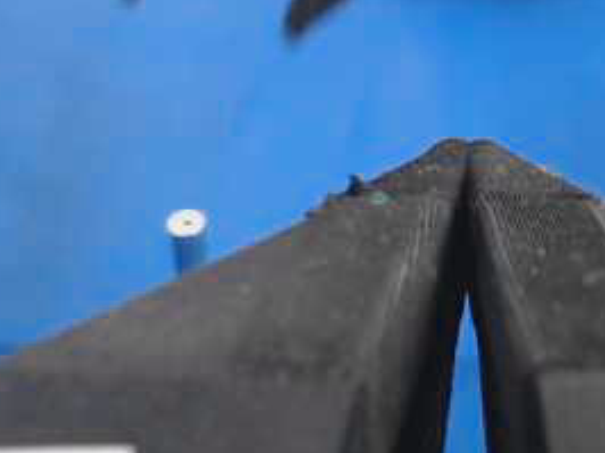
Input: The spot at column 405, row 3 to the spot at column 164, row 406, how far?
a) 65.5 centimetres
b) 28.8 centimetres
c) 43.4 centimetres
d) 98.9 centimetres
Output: a
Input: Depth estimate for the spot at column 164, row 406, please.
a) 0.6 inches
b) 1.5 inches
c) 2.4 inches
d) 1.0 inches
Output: c
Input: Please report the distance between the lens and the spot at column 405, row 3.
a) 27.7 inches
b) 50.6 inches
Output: a
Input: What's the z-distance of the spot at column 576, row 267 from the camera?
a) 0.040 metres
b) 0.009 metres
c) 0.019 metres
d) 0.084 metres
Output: d
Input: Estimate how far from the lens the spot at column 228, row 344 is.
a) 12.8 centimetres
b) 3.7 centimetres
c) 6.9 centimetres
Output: c
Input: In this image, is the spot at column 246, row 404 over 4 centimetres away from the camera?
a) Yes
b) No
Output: a
